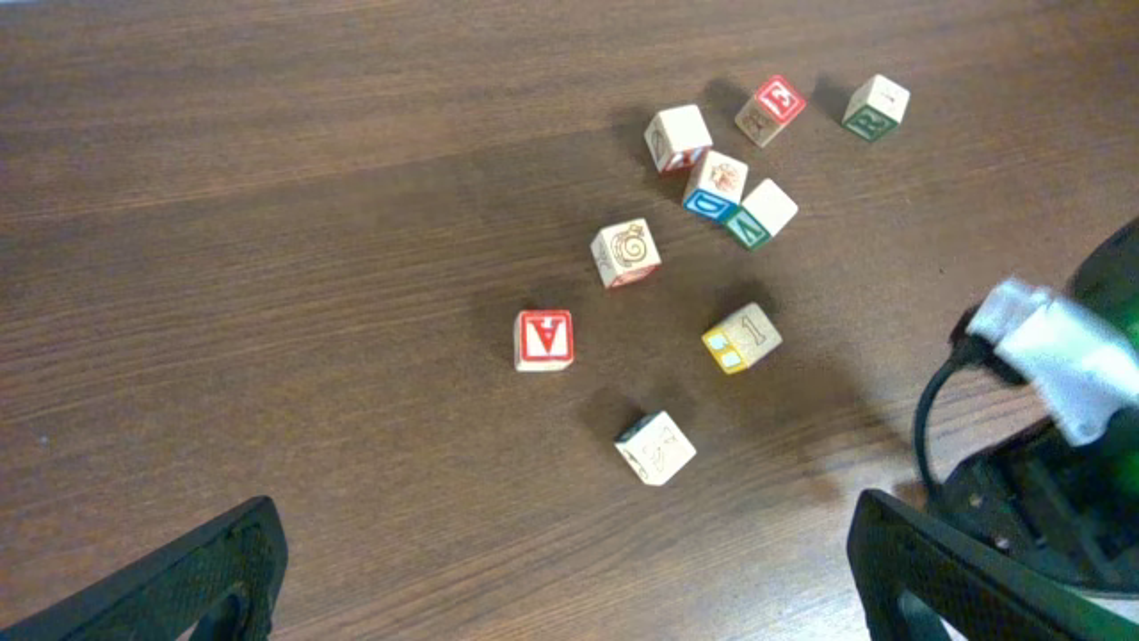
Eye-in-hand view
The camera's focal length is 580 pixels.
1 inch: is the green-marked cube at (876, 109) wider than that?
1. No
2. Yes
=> 2.
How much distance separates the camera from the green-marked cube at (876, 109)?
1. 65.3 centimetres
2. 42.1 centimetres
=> 2.
